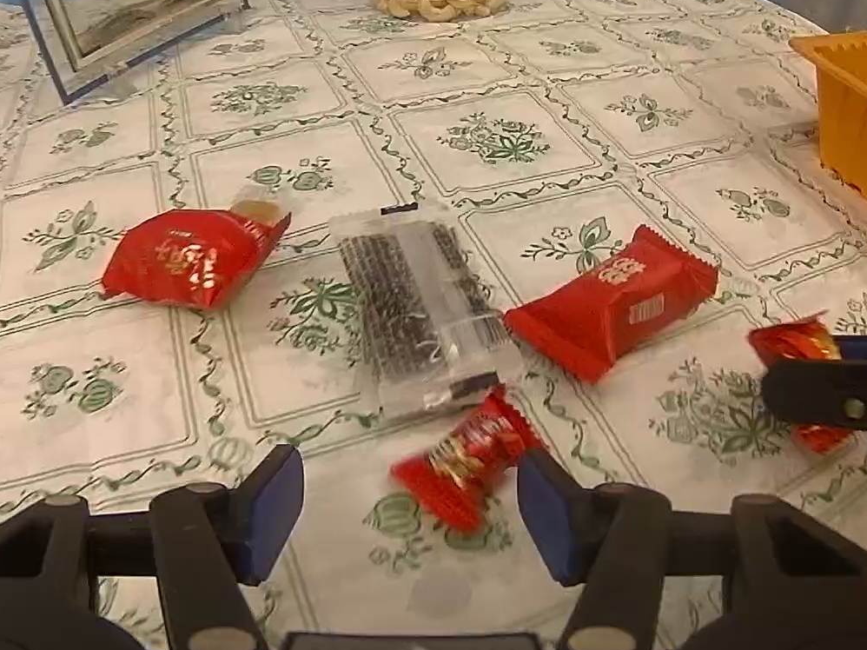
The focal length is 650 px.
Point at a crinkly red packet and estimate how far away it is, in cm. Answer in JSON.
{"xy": [648, 287], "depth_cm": 19.5}
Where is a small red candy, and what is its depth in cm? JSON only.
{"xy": [195, 259], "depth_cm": 20.4}
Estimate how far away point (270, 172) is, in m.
0.286
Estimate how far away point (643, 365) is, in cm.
20.7
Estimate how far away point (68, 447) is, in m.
0.183
